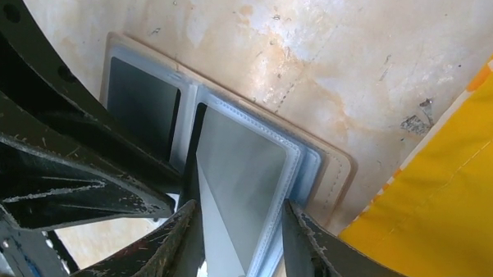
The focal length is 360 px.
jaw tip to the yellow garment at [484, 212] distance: 86mm
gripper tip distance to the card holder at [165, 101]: 72mm
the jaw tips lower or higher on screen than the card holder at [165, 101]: lower
